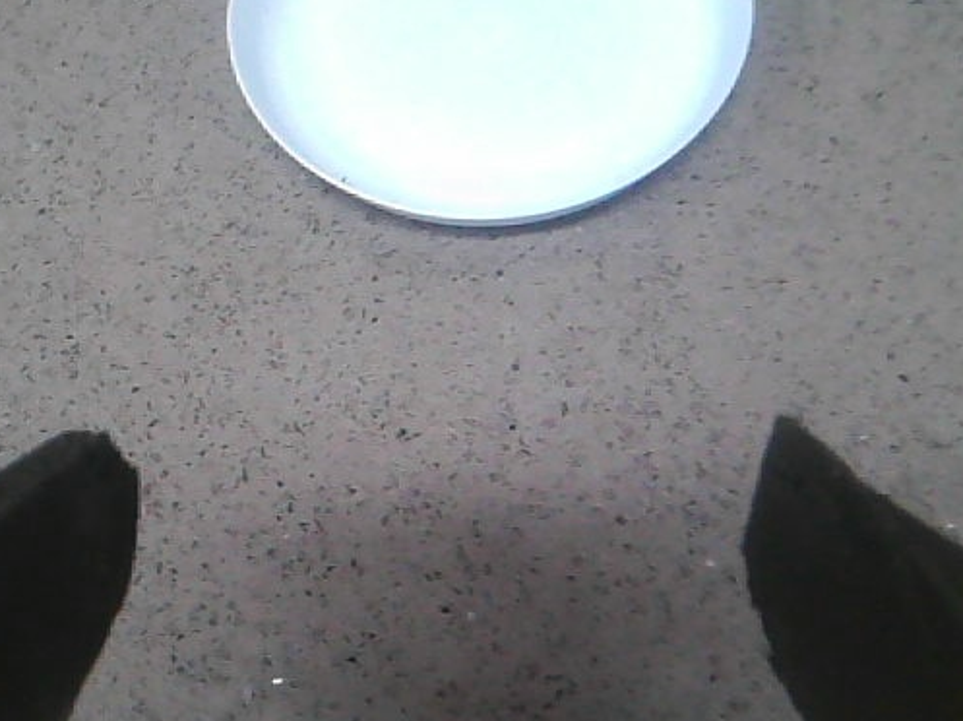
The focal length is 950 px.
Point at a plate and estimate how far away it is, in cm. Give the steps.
Position in the image: (491, 31)
Edge pixels: (229, 47), (748, 47)
Apparent size = 748 - 229 = 519 px
Real size ≈ 17.8 cm
Depth = focal length * real size / apparent size = 950 * 17.8 / 519 = 32.6 cm
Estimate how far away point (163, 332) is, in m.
0.307
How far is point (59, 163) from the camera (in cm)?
34.1
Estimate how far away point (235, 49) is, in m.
0.333
